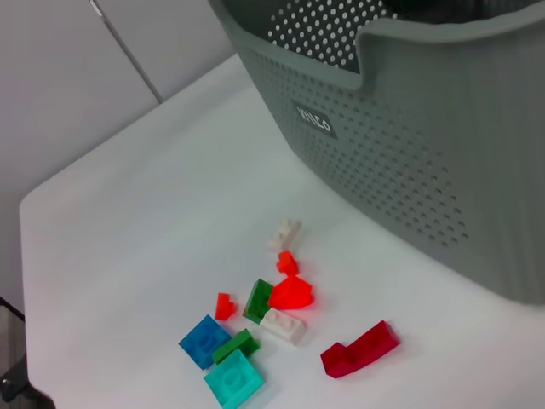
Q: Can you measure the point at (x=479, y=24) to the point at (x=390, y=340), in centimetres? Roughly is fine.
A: Roughly 20 cm in a straight line.
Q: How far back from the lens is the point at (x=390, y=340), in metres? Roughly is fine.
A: About 0.32 m.
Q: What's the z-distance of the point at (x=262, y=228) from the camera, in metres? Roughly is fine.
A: It's roughly 0.47 m from the lens.
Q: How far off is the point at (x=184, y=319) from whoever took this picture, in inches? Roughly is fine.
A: The depth is 17 in.
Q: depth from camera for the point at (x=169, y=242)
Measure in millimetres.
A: Its depth is about 525 mm.
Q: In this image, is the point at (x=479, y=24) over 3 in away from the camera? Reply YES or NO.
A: YES.
